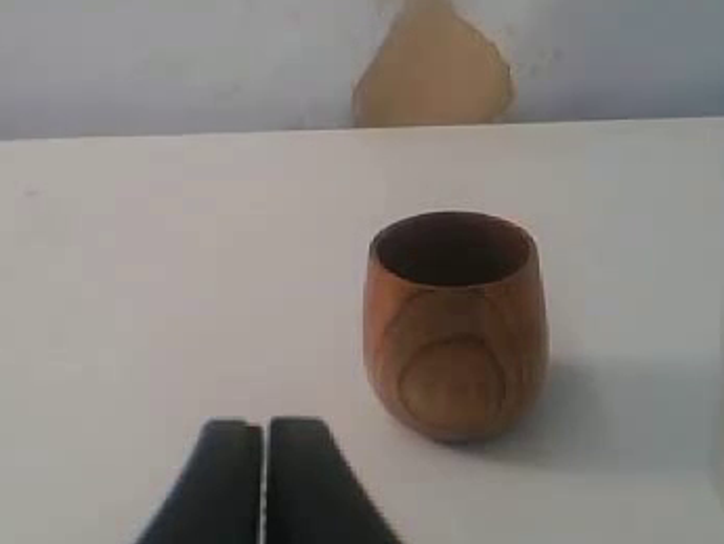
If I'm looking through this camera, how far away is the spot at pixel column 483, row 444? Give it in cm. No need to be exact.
around 44 cm
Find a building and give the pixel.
I can't tell, because I don't see any building.
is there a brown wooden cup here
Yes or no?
yes
